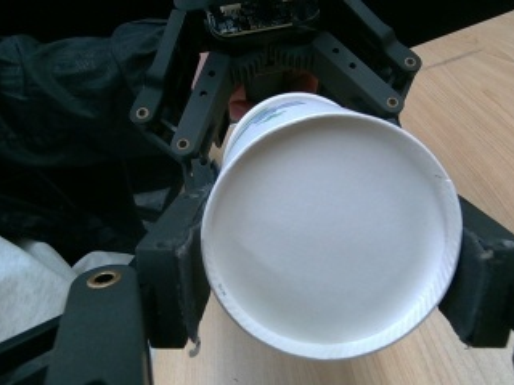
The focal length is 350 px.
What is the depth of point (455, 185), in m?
0.28
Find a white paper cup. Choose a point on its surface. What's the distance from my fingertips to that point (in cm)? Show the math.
Where the fingertips would meet: pixel (314, 212), depth ≈ 11.2 cm
White paper cup: pixel (333, 220), depth ≈ 7.6 cm
Ahead = object depth − fingertip depth = 7.6 − 11.2 = -3.6 cm
Right of the fingertips ≈ 0.1 cm
Down from the fingertips ≈ 0.0 cm
Total distance = √(ahead² + right² + down²) = √((-3.6)² + 0.1² + 0.0²) = 3.6 cm
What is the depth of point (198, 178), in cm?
14.0
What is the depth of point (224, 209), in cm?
7.4
